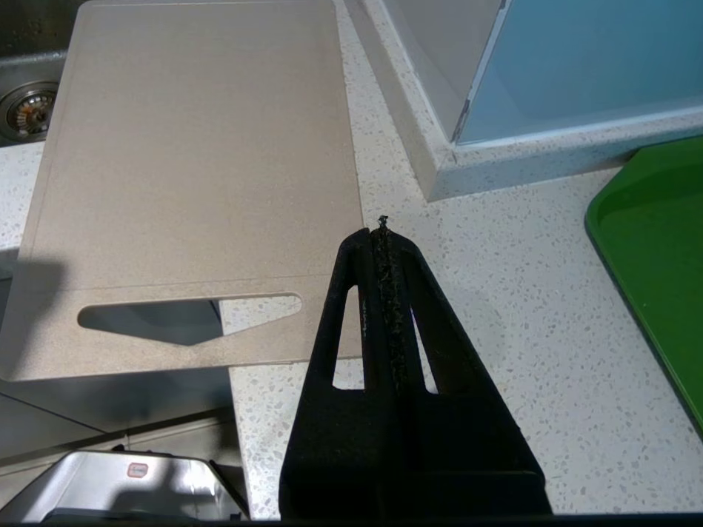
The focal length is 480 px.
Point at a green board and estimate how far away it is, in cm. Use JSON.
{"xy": [697, 213], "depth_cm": 39.4}
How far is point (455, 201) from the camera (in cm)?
38.7
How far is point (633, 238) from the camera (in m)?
0.380
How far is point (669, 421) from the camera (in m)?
0.313
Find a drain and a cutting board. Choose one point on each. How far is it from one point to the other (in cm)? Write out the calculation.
Drain: at (25, 106), depth ~ 71.9 cm
Cutting board: at (197, 198), depth ~ 37.4 cm
Gap across the image ~ 40.5 cm
Depth gap = 71.9 - 37.4 = 34.5 cm
Total distance = sqrt(gap across the image**2 + depth gap**2) = sqrt(40.5**2 + 34.5**2) = 53.2 cm
